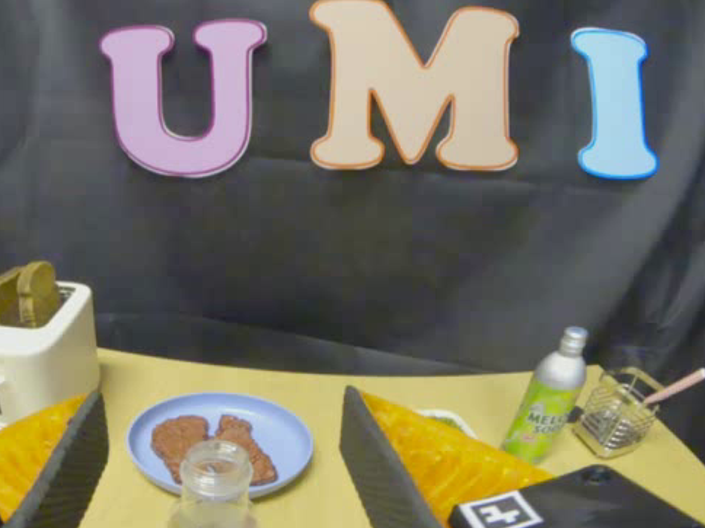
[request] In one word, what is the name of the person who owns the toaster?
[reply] Unknown
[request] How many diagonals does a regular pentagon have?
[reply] A regular pentagon has five diagonals.
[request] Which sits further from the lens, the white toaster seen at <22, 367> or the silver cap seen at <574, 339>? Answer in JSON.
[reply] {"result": "silver cap"}
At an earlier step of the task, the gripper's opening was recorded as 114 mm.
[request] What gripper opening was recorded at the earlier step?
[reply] 114 mm
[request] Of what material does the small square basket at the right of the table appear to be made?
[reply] The basket appears to be made of metal wire.
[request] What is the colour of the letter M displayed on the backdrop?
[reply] Beige with an orange outline
